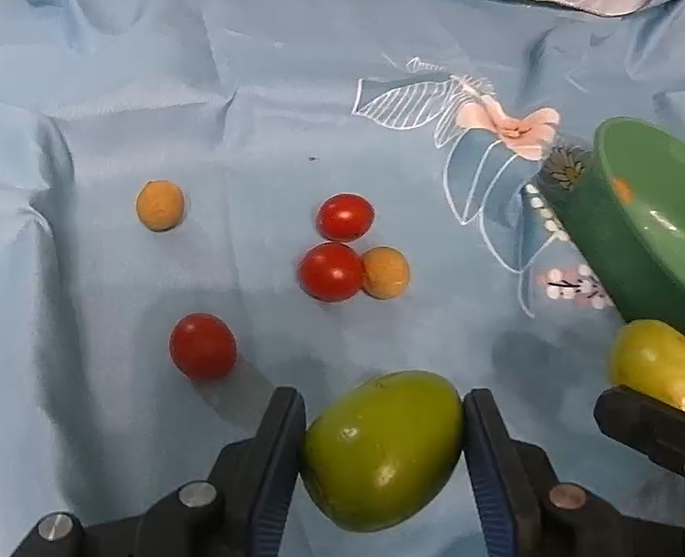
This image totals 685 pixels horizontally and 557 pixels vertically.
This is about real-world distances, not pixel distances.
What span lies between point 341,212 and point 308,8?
27.7 centimetres

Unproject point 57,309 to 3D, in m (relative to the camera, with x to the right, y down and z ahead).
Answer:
(-0.121, 0.013, 0.182)

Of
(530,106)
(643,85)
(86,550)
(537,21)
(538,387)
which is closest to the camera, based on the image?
(86,550)

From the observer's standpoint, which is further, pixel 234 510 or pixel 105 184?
pixel 105 184

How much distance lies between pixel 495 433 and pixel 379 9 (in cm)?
47.2

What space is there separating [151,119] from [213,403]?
158 mm

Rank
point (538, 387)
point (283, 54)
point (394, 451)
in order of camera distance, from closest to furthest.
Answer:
point (394, 451) → point (538, 387) → point (283, 54)

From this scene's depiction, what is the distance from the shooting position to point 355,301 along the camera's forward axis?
0.813 feet

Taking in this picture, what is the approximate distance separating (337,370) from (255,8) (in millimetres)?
340

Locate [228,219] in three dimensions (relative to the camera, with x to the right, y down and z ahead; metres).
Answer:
(-0.061, -0.031, 0.256)

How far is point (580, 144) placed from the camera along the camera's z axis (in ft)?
1.334

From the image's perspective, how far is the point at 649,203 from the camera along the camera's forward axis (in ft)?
1.152

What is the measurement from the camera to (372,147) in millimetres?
313

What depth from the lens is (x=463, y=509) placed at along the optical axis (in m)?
0.193

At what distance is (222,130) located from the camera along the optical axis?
0.272m

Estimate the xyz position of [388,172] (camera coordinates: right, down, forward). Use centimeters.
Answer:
(2.9, -6.8, 30.8)

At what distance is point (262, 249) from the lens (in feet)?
0.825

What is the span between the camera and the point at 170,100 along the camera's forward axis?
25.2 centimetres

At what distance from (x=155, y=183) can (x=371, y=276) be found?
11.7cm

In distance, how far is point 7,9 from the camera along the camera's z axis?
11.67 inches

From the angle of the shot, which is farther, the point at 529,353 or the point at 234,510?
the point at 529,353

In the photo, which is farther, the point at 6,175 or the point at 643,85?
the point at 643,85
